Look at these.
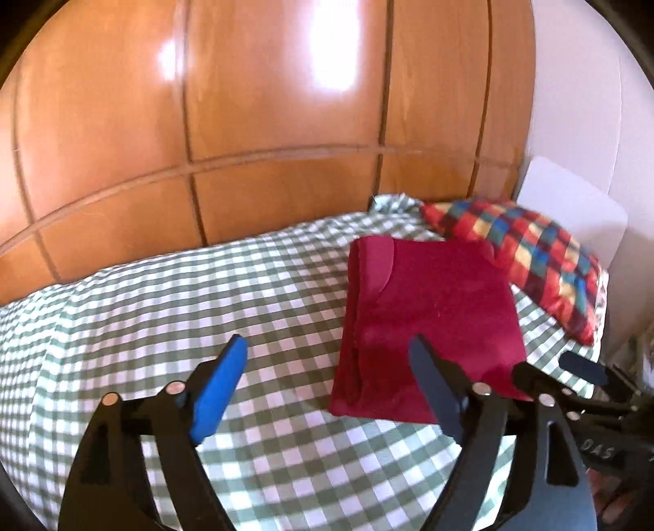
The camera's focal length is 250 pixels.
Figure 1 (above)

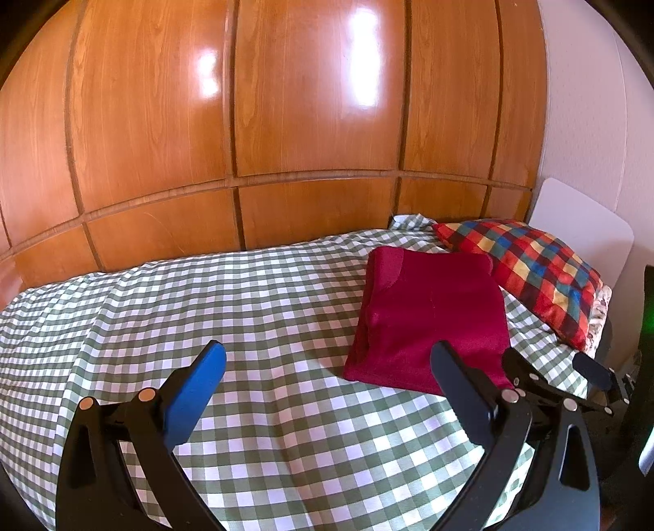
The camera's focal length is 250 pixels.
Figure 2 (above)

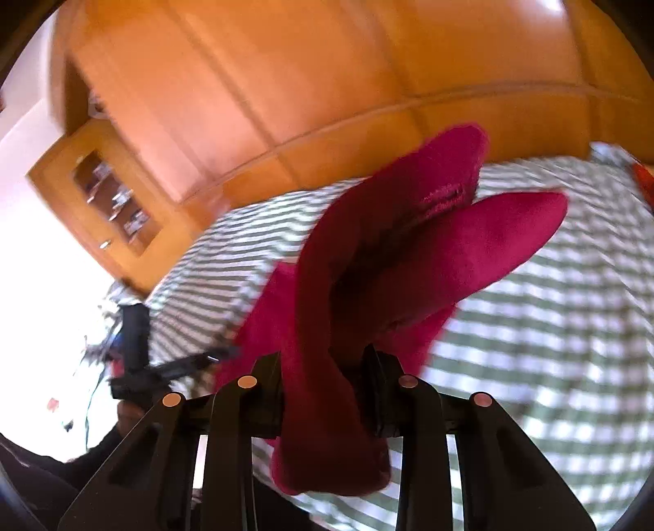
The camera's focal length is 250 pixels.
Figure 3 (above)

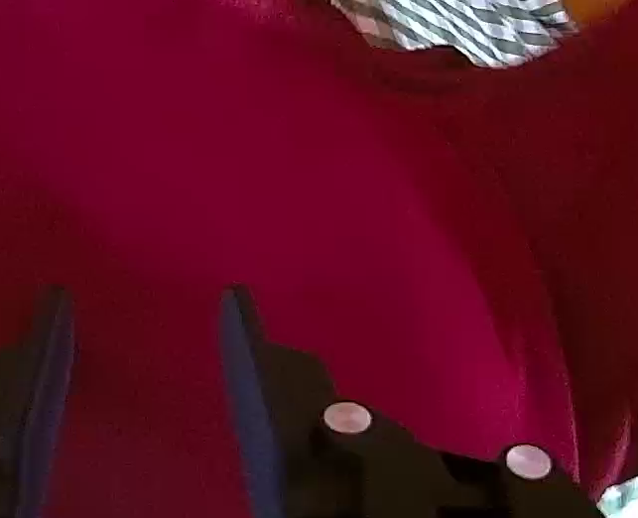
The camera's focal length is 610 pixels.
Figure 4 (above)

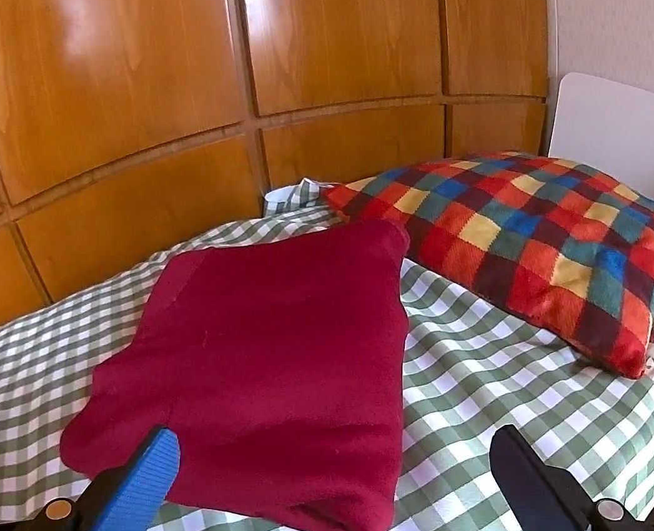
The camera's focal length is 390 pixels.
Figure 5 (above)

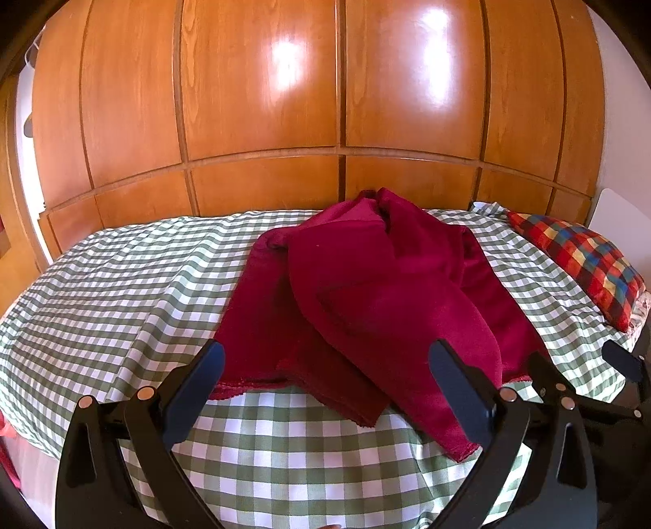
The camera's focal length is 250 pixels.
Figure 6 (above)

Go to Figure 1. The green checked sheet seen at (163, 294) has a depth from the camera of 29 centimeters.
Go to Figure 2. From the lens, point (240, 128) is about 39 centimeters away.
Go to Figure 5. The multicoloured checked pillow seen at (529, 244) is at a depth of 34 centimeters.
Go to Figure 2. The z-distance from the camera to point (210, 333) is 30 centimeters.
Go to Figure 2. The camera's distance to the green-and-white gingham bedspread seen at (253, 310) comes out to 34 centimeters.
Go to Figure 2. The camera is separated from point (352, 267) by 45 centimeters.
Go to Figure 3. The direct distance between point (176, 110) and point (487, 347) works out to 96 centimeters.
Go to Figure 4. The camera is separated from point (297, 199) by 21 centimeters.
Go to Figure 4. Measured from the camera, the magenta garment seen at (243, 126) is 21 centimeters away.
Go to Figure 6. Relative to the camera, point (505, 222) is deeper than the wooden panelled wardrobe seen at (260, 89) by 11 centimeters.
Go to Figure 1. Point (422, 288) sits 25 centimeters from the camera.
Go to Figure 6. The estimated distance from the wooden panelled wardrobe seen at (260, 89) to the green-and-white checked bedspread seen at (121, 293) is 50 centimeters.
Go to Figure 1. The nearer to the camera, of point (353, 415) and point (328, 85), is point (353, 415).
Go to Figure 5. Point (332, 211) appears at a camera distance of 54 centimeters.
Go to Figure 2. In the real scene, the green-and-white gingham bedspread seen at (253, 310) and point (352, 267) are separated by 19 centimeters, point to point.
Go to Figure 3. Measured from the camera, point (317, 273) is 10 centimeters away.
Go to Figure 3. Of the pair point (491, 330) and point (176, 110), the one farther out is point (176, 110).
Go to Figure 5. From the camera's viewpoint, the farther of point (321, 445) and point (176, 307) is point (176, 307).
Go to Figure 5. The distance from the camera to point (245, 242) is 49 centimeters.
